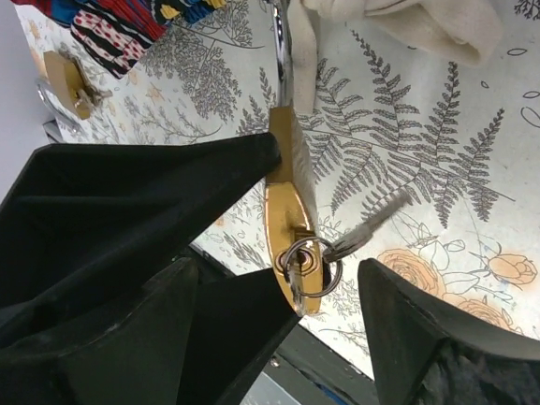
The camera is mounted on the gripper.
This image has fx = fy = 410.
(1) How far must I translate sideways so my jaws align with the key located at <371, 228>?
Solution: right: 0.049 metres
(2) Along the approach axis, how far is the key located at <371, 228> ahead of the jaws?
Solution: 0.050 metres
